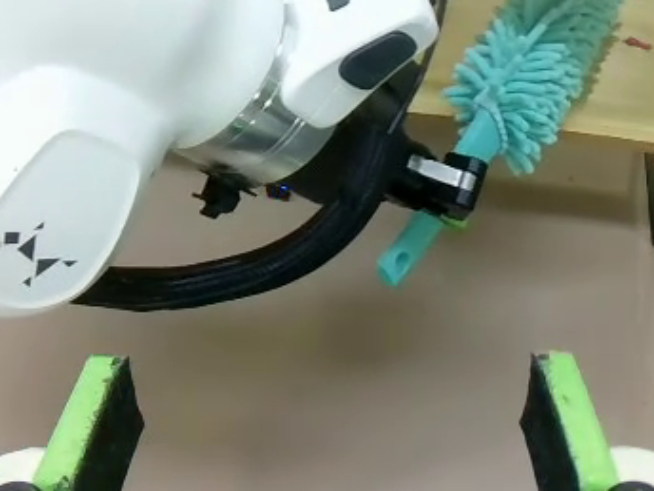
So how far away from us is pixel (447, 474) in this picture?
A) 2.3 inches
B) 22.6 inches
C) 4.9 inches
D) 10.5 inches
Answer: B
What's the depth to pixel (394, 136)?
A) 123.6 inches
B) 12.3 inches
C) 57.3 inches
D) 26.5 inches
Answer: B
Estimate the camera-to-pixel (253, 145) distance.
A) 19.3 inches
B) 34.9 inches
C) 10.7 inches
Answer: C
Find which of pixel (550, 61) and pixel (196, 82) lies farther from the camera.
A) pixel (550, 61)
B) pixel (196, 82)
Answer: A
